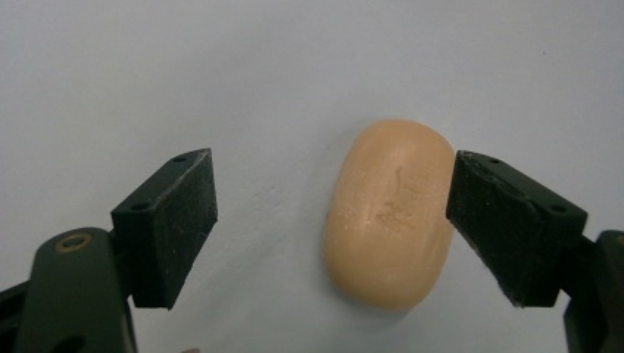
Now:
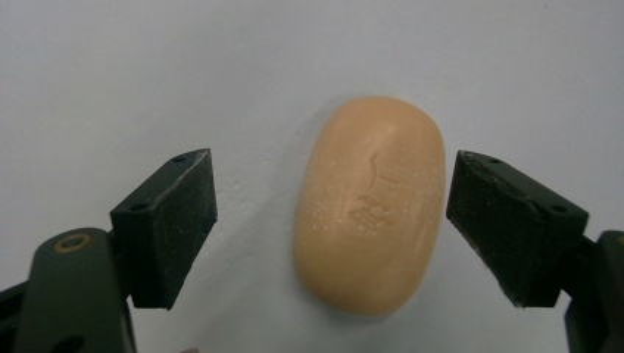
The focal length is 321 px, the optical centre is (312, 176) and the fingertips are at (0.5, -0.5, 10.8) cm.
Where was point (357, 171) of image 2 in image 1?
[384, 181]
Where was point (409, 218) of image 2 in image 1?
[428, 223]
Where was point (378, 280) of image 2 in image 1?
[401, 276]
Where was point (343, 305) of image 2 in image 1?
[369, 298]
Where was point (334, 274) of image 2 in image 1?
[362, 269]
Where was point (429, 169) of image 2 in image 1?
[445, 183]
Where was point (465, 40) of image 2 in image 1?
[476, 77]
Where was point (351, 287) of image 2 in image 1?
[376, 282]
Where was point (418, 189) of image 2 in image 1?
[436, 199]
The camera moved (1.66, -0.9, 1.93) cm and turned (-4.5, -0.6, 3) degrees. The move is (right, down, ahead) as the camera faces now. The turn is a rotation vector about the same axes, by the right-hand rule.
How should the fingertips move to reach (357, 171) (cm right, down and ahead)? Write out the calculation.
Match in image 1: (384, 181)
Lens distortion: small
Without the rotation = (384, 181) rotated by (4.5, 0.6, -3) degrees = (387, 152)
Shift in x = 387 - 357 = 30 px
Pixels from centre = 387 - 312 = 75 px
Depth = (focal length * move right - pixels from centre * move ahead) / shift = (321 * 1.66 - 75 * 1.93) / 30 = (532.86 - 144.75) / 30 = 388.11 / 30 = 12.9 cm
Right of the camera = (x - centre x) * depth / focal length = (357 - 312) * 12.9 / 321 = 1.8 cm
Down from the camera = (y - centre y) * depth / focal length = (171 - 176) * 12.9 / 321 = -0.2 cm
Offset = (right, down, depth) - fingertips = (1.8, -0.2, 12.9) - (0.5, -0.5, 10.8) = (1.3, 0.3, 2.1) cm
Is that point where the fingertips would close? no
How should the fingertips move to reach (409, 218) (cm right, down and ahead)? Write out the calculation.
Match in image 1: (428, 223)
Lens distortion: small
Without the rotation = (428, 223) rotated by (4.5, 0.6, -3) degrees = (433, 191)
Shift in y = 191 - 218 = -27 px
Pixels from centre = 191 - 176 = 15 px
Depth = (focal length * move down - pixels from centre * move ahead) / shift = (321 * (-0.9) - 15 * 1.93) / (-27) = (-288.9 - 28.95) / (-27) = -317.85 / (-27) = 11.8 cm
Right of the camera = (x - centre x) * depth / focal length = (409 - 312) * 11.8 / 321 = 3.6 cm
Down from the camera = (y - centre y) * depth / focal length = (218 - 176) * 11.8 / 321 = 1.5 cm
Offset = (right, down, depth) - fingertips = (3.6, 1.5, 11.8) - (0.5, -0.5, 10.8) = (3.1, 2.0, 1.0) cm
Is that point where the fingertips would close? no
